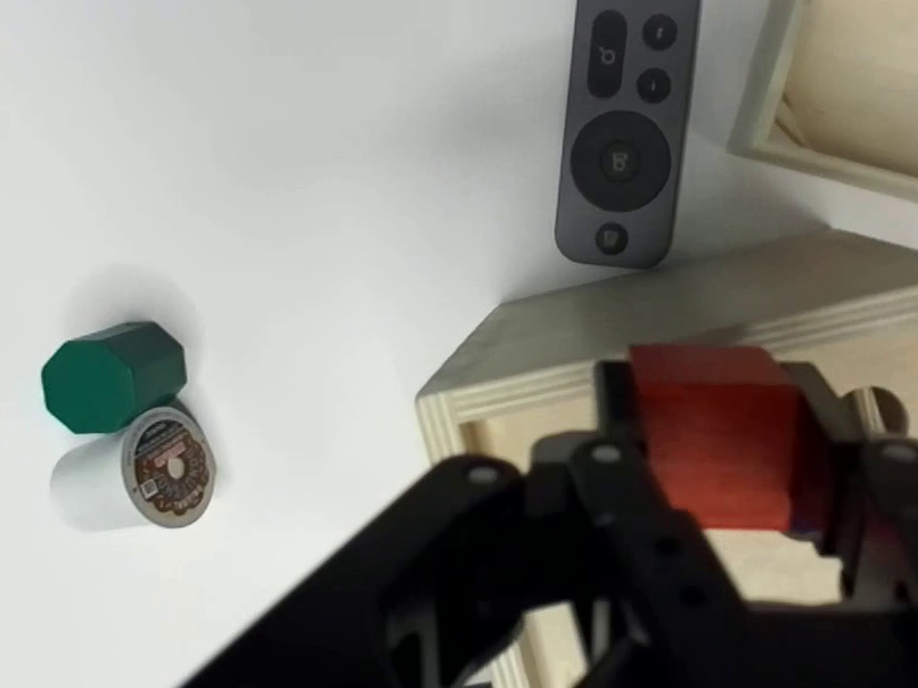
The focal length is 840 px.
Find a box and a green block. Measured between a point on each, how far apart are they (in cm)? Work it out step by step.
Box: pixel (903, 101), depth ≈ 31.7 cm
Green block: pixel (114, 373), depth ≈ 32.1 cm
Offset across the image ≈ 31.8 cm
Depth offset = 32.1 - 31.7 = 0.4 cm
Straight-line distance = sqrt(offset across the image^2 + depth offset^2) = sqrt(31.8^2 + 0.4^2) = 31.8 cm
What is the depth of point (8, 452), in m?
0.379
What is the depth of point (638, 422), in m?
0.141
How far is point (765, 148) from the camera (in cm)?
26.8
